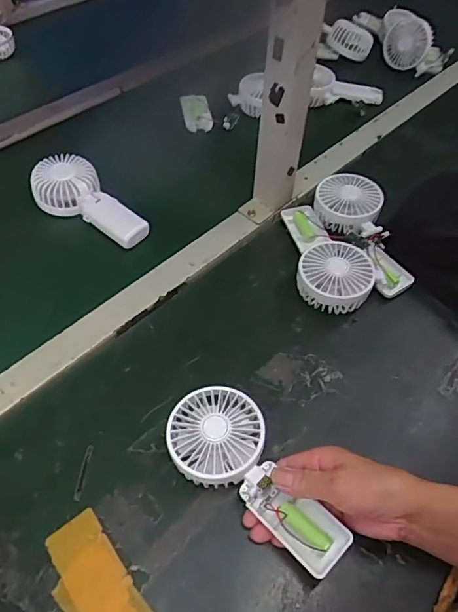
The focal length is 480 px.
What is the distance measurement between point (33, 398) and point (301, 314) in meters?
0.305

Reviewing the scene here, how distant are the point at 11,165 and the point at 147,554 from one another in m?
0.596

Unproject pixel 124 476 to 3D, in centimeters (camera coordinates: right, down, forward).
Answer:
(-9.7, 15.8, 44.6)

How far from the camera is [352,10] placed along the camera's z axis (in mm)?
1191

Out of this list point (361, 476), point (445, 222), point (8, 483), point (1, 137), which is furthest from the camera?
point (1, 137)

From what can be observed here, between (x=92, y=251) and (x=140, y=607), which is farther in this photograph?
(x=92, y=251)

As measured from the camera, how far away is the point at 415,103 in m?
0.813

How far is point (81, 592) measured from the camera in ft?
1.271

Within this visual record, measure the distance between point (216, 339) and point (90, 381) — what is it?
14.3 centimetres

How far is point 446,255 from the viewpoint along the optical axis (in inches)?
23.14

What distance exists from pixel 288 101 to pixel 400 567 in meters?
0.462

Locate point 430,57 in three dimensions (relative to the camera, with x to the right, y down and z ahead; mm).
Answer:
(378, -463, 893)

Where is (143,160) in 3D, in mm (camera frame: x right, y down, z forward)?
(-150, -255, 840)

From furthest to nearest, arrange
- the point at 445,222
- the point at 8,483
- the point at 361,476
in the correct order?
the point at 445,222
the point at 8,483
the point at 361,476

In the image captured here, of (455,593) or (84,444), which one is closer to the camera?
(455,593)

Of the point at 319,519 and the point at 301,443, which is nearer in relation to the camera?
the point at 319,519

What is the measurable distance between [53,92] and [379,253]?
0.761 meters

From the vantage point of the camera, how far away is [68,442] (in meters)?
0.462

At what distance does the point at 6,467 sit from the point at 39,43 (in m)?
0.853

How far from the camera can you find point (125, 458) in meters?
0.455

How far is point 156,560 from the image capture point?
0.402 metres

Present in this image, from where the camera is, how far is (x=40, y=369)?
1.632 feet

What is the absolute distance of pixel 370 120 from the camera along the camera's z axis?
2.609ft
